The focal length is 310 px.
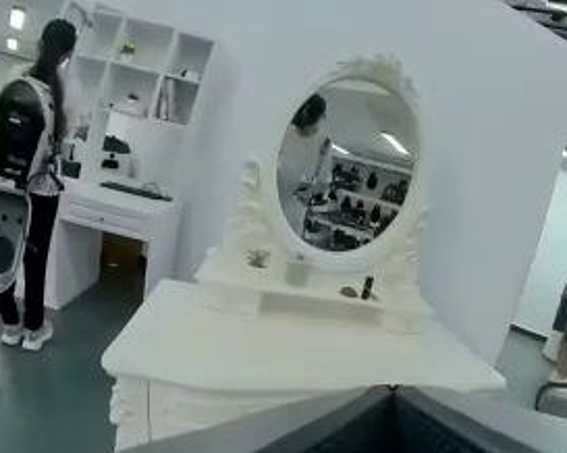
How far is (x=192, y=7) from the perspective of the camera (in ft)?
9.54

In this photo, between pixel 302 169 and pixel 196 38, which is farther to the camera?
pixel 196 38

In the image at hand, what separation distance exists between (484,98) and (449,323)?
1.00 metres

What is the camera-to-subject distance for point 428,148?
959 mm

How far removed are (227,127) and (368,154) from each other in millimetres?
1444

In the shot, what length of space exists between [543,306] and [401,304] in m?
3.19

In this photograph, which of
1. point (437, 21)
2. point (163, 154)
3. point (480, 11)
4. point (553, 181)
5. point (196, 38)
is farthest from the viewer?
point (163, 154)

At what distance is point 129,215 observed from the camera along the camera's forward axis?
74.72 inches

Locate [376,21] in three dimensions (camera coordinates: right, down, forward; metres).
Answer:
(0.439, -1.138, 1.504)

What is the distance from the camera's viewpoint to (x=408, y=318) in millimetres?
928

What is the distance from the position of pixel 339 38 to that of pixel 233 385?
1.79 m

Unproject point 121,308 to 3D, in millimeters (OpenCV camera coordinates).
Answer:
(-1178, 564, 2269)

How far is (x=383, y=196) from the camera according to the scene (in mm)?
1038

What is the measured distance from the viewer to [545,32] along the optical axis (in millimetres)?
920

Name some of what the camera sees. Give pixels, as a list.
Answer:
- backpack [19,167]
- oval mirror [345,163]

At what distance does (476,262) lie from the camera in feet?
3.57

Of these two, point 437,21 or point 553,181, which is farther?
point 437,21

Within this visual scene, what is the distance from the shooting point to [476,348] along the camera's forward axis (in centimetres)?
107.0
